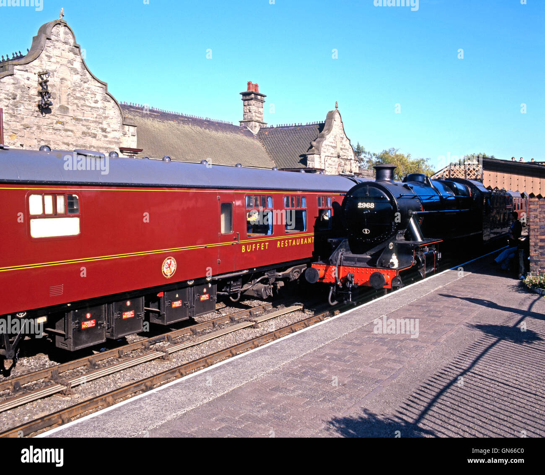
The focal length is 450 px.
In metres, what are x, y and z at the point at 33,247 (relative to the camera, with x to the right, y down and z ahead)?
(-3.59, 0.15, 6.74)

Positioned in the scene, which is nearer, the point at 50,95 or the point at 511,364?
the point at 511,364

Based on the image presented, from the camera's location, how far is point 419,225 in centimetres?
1164

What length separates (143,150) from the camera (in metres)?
20.8

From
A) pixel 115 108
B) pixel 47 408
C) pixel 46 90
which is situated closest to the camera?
pixel 47 408

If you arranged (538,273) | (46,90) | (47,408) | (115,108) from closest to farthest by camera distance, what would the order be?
(47,408), (538,273), (46,90), (115,108)

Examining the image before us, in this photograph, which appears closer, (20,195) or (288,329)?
(20,195)

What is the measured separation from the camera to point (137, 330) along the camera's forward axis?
28.9 feet

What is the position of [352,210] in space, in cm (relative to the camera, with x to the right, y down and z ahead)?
(210, -70, 1176)

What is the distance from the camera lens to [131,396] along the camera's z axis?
7.00 meters

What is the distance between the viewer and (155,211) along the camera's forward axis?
8.65 m

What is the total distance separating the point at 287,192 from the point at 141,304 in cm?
532

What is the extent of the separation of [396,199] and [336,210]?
394cm

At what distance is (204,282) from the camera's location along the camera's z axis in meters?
10.1

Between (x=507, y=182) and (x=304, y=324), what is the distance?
13633 mm

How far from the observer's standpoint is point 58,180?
7062 mm

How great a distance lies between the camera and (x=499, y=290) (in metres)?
12.1

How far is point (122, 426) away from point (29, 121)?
44.6ft

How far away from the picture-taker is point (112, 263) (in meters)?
7.93

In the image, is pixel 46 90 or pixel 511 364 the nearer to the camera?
pixel 511 364

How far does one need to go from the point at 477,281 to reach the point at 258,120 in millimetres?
25025

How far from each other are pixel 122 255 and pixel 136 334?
2.74 metres

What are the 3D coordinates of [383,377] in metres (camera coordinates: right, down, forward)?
(1.60, 2.02, 6.45)
